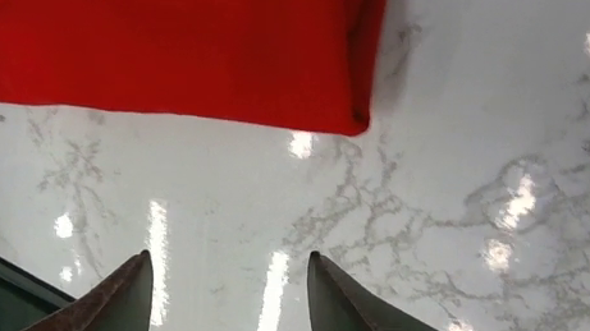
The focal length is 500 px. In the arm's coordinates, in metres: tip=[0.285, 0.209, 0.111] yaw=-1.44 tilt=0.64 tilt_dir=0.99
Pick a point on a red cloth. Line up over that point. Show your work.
Red cloth: pixel (219, 4)
Spot straight below the gripper: (339, 155)
Offset right in the image ≈ -0.047 m
Offset up in the image ≈ 0.065 m
Image right, in the arm's axes = (cos(yaw), sin(yaw)) = (cos(-1.44), sin(-1.44)) = (0.130, -0.991)
Image up, in the arm's axes = (-sin(yaw), cos(yaw)) = (0.991, 0.130)
Move = offset right × image right + offset up × image up = -0.047 × (0.130, -0.991) + 0.065 × (0.991, 0.130) = (0.058, 0.055) m
Target = tip + move = (0.285, 0.209) + (0.058, 0.055) = (0.343, 0.264) m
Length of the move = √(0.058² + 0.055²) = 0.080 m
Lined up to begin with (within 0.02 m)? 0.080 ≥ 0.02, so no
